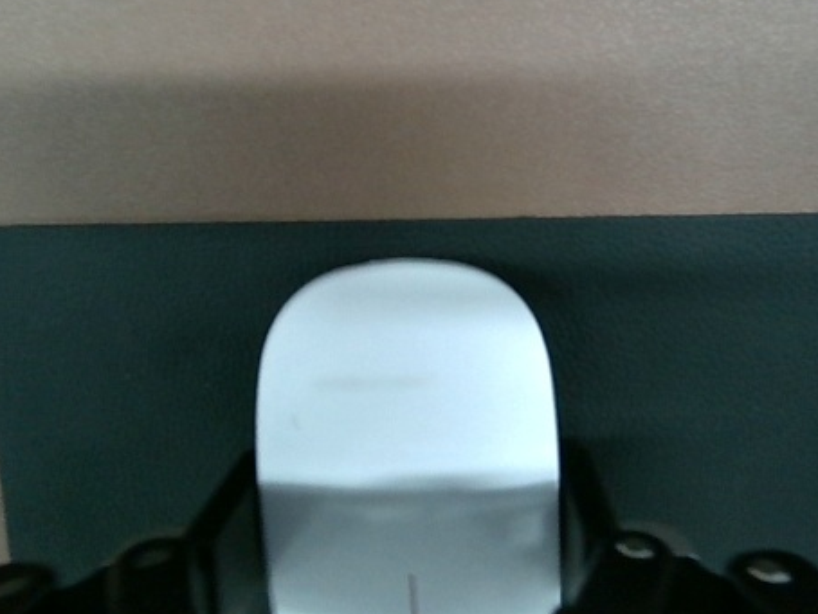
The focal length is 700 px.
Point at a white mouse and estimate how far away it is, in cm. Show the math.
Pixel: (406, 406)
Edge pixels: (256, 452), (559, 447)
Size in the image = sqrt((559 - 256)^2 + (452 - 447)^2) = 303 px
Real size: about 6.0 cm
Depth = focal length * real size / size in the image = 700 * 6.0 / 303 = 13.9 cm
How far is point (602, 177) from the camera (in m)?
0.140
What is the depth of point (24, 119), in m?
0.138
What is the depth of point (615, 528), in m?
0.121
